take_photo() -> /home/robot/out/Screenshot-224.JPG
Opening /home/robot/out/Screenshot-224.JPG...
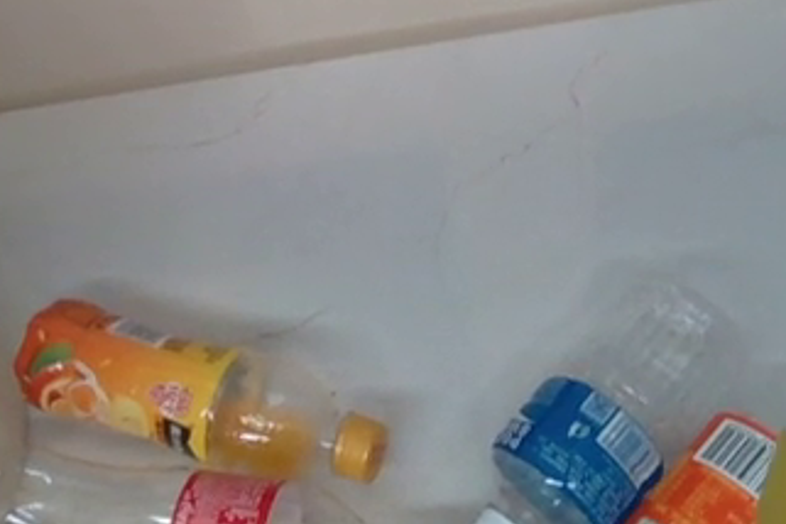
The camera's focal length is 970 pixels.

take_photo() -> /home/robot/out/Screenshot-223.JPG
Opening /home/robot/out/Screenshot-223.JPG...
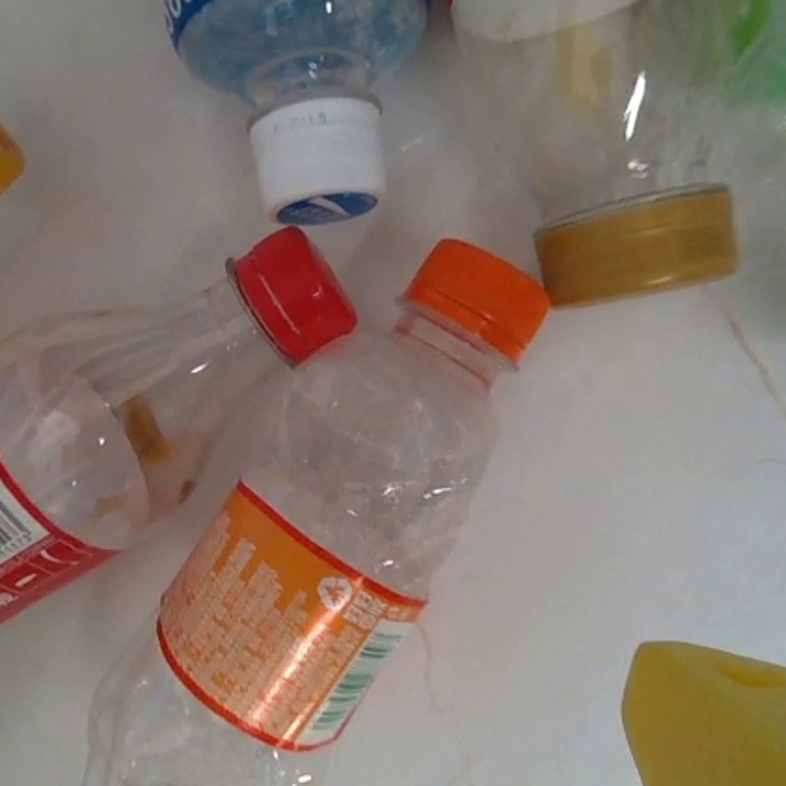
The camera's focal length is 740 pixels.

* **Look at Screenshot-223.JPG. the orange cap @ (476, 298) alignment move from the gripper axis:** Right: 38 millimetres, up: 25 millimetres
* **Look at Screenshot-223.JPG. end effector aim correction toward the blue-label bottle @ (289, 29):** Left: 2 millimetres, up: 78 millimetres
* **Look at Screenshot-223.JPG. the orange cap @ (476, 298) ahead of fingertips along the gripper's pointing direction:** 82 millimetres
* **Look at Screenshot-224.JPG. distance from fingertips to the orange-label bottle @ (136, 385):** 420 millimetres
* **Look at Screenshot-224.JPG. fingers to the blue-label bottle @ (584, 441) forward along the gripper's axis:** 241 millimetres
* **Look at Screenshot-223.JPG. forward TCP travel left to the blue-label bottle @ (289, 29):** 108 millimetres
